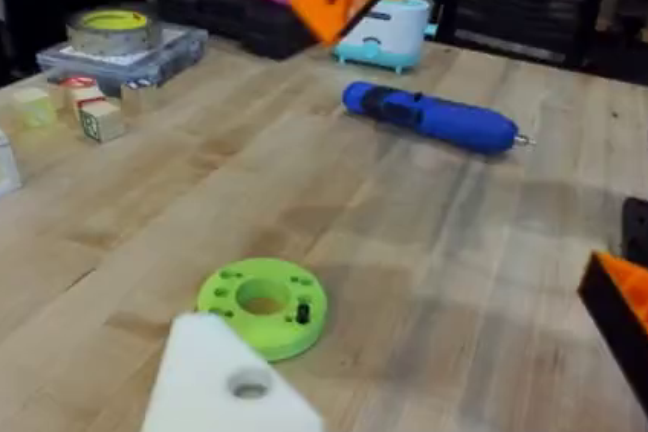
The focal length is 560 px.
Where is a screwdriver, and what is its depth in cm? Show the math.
Location: (428, 116)
Endpoints: (343, 96), (531, 143)
Span in pixels = √((531 - 343)² + (143 - 96)²) = 194 px
Actual span ≈ 22.8 cm
Depth = focal length · actual span / span in pixels = 560 · 22.8 / 194 = 65.8 cm
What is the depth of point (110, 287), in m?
0.40
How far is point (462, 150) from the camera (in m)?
0.62
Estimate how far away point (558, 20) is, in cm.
154.1
